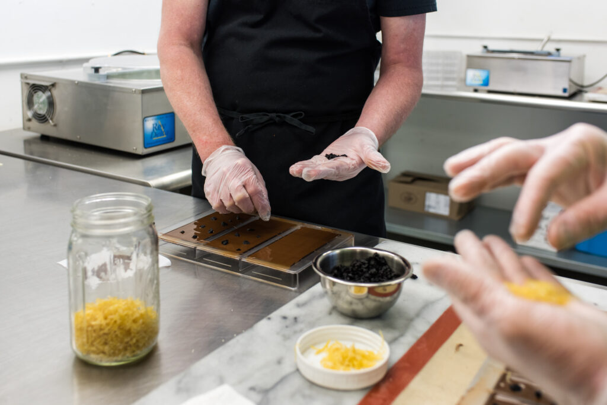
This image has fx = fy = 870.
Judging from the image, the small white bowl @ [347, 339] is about 96 mm long.
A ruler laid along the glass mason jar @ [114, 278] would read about 180 mm.
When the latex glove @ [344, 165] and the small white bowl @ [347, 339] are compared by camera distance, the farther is the latex glove.
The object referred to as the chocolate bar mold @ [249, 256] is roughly 249 mm long.
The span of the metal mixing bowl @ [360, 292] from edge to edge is 99 mm.
